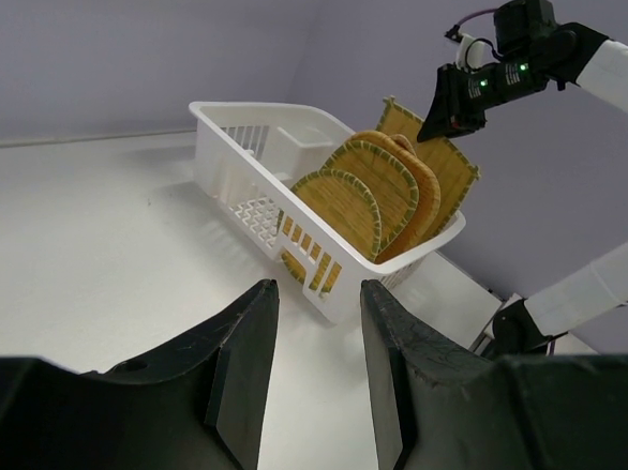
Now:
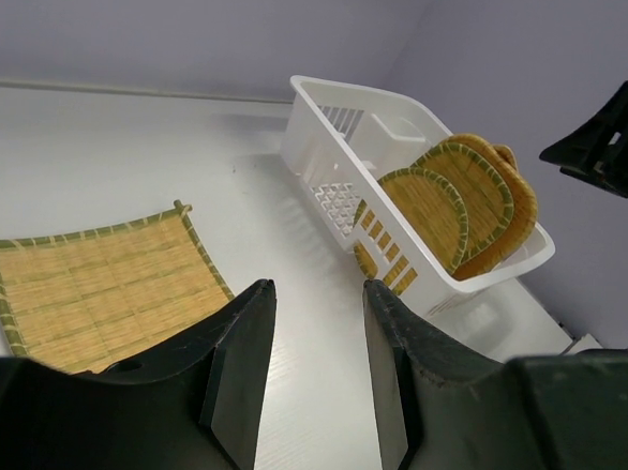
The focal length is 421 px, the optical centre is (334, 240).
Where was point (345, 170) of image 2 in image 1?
[258, 185]
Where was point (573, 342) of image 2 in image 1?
[503, 303]
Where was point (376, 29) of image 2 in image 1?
[267, 47]
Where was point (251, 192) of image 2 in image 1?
[170, 221]
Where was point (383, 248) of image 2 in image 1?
[306, 249]
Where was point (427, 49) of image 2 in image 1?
[319, 59]
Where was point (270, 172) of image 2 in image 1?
[187, 200]
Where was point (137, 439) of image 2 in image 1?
on the gripper
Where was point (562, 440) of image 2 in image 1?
on the gripper
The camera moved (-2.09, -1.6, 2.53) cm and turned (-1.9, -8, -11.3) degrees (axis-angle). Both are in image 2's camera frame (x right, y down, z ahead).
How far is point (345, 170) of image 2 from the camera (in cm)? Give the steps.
Match in image 1: (258, 185)
Lens distortion: small
Corrected for the turn = (258, 185) rotated by (1.9, 8, 11.3) degrees = (330, 164)
Shift in x = 330 − 345 = -15 px
Pixels from centre = 330 − 334 = -4 px
Depth = (focal length × move right − pixels from centre × move ahead) / shift = (421 × (-2.09) − (-4) × 2.53) / (-15) = (-879.89 − (-10.12)) / (-15) = -869.77 / (-15) = 58.0 cm
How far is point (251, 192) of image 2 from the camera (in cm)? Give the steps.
Match in image 1: (170, 221)
Lens distortion: small
Corrected for the turn = (170, 221) rotated by (1.9, 8, 11.3) degrees = (242, 183)
Shift in x = 242 − 251 = -9 px, too small to triangulate
Depth by eye ≈ 65.1 cm
